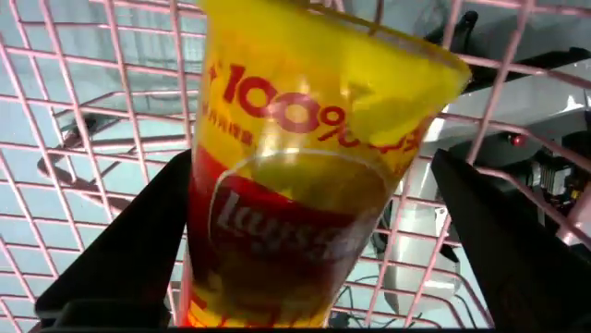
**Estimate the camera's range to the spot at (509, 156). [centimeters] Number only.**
57.8

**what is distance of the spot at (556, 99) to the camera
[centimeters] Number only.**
52.1

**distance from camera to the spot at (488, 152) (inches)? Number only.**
22.5

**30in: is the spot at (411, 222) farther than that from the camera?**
no

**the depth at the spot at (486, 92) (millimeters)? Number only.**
503

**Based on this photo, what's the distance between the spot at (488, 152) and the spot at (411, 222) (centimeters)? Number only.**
20.3

